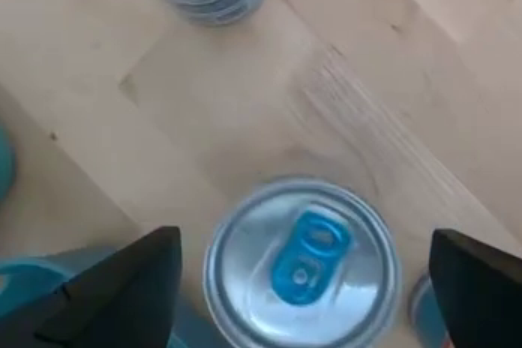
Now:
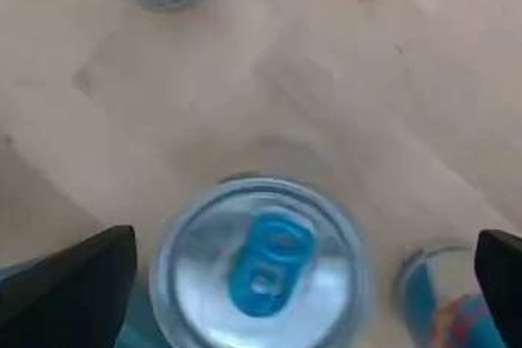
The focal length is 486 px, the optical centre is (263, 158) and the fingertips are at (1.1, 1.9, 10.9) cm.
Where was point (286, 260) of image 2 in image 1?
[325, 255]
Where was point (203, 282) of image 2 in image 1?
[248, 273]
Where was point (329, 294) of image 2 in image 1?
[361, 289]
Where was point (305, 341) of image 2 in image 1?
[337, 330]
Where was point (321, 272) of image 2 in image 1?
[355, 268]
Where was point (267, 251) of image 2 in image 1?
[308, 246]
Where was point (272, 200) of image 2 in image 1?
[314, 200]
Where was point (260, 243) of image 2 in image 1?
[302, 239]
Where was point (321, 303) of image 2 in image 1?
[354, 297]
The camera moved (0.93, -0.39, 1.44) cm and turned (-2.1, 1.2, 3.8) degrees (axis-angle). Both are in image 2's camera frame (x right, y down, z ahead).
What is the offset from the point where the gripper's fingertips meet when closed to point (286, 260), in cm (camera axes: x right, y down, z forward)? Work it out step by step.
Match in image 1: (325, 255)
Lens distortion: small
Without the rotation = (325, 255) rotated by (2.1, -1.2, -3.8) degrees = (320, 232)
Parallax in x = 320 - 286 = 34 px
Pixels from centre = 320 - 263 = 57 px
Depth = (focal length * move right - pixels from centre * move ahead) / parallax = (486 * 0.93 - 57 * 1.44) / 34 = (451.98 - 82.08) / 34 = 369.9 / 34 = 10.9 cm
Right of the camera = (x - centre x) * depth / focal length = (286 - 263) * 10.9 / 486 = 0.5 cm
Down from the camera = (y - centre y) * depth / focal length = (260 - 158) * 10.9 / 486 = 2.3 cm
From the fingertips = (right, down, depth) - fingertips = (0.5, 2.3, 10.9) - (1.1, 1.9, 10.9) = (-0.6, 0.4, 0.0) cm
Between the fingers? yes
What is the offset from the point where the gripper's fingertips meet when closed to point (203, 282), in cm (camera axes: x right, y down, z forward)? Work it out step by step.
Match in image 1: (248, 273)
Lens distortion: small
Without the rotation = (248, 273) rotated by (2.1, -1.2, -3.8) degrees = (245, 255)
Parallax in x = 245 - 203 = 42 px
Pixels from centre = 245 - 263 = -18 px
Depth = (focal length * move right - pixels from centre * move ahead) / parallax = (486 * 0.93 - (-18) * 1.44) / 42 = (451.98 - (-25.92)) / 42 = 477.9 / 42 = 11.4 cm
Right of the camera = (x - centre x) * depth / focal length = (203 - 263) * 11.4 / 486 = -1.4 cm
Down from the camera = (y - centre y) * depth / focal length = (282 - 158) * 11.4 / 486 = 2.9 cm
From the fingertips = (right, down, depth) - fingertips = (-1.4, 2.9, 11.4) - (1.1, 1.9, 10.9) = (-2.5, 1.0, 0.5) cm
Between the fingers? maybe
